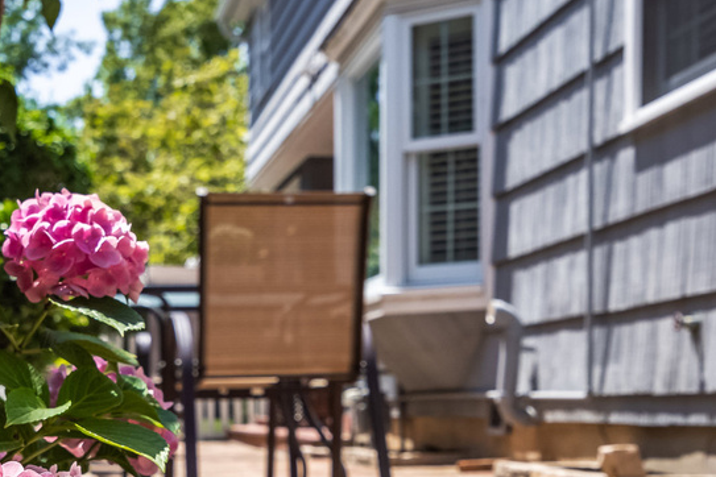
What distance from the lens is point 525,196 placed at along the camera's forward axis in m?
6.35

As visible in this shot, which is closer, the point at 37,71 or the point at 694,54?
the point at 694,54

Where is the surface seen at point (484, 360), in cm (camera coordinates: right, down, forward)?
(73, 71, 681)

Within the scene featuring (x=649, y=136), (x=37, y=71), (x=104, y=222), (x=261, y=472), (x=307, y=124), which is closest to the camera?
(x=104, y=222)

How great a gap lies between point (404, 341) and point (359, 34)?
2241 millimetres

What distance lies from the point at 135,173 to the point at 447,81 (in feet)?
42.7

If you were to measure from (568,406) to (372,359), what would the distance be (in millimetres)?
2035

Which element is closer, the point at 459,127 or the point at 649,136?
the point at 649,136

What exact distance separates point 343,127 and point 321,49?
600mm

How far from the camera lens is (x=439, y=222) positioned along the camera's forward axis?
7.13 m

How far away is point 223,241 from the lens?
4.02 metres

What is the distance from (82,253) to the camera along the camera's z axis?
58.1 inches

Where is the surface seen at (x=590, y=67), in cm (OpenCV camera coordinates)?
(108, -79, 561)

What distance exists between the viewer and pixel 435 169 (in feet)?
23.4

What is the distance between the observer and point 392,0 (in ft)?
23.5

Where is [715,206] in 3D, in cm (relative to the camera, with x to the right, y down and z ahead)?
(134, -12, 453)

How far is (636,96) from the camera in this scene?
5125mm

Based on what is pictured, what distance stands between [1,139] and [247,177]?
9688 mm

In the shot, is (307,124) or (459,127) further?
(307,124)

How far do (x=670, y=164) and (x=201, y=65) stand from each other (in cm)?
1977

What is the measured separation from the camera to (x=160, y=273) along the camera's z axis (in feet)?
37.4

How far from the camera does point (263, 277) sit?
13.3 feet

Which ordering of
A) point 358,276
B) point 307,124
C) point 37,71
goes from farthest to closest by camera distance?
point 37,71 → point 307,124 → point 358,276
